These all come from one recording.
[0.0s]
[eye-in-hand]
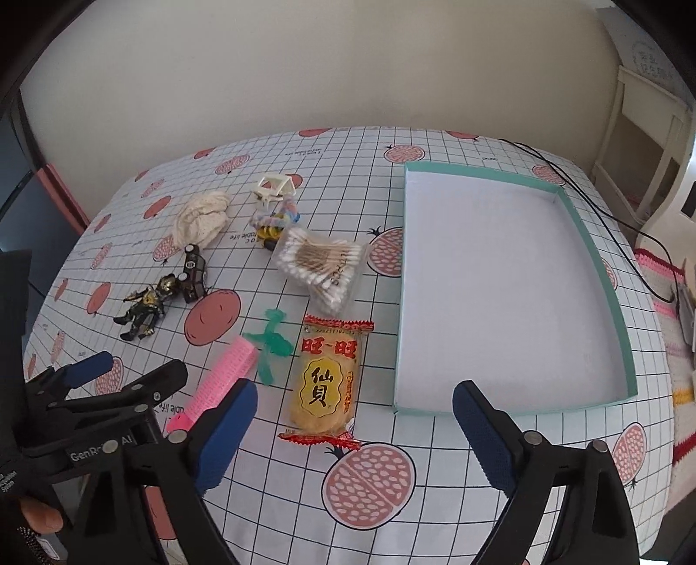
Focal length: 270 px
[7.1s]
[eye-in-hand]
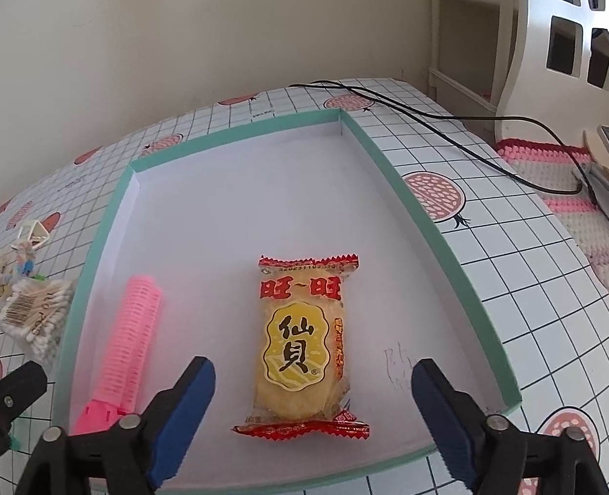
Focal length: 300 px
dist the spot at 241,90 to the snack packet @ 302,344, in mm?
About 465 millimetres
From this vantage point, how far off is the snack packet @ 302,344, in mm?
About 111 millimetres
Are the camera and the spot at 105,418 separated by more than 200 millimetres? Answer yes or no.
No
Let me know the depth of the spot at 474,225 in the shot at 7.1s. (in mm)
About 180 millimetres
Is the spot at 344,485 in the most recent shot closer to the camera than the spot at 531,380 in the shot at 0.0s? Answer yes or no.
Yes
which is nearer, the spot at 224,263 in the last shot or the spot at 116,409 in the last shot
The spot at 116,409 in the last shot
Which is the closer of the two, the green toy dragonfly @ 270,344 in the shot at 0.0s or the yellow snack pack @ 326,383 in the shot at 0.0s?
The yellow snack pack
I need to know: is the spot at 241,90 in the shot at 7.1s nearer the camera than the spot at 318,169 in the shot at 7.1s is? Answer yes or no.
No
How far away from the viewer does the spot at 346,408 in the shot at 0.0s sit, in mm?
About 164 millimetres
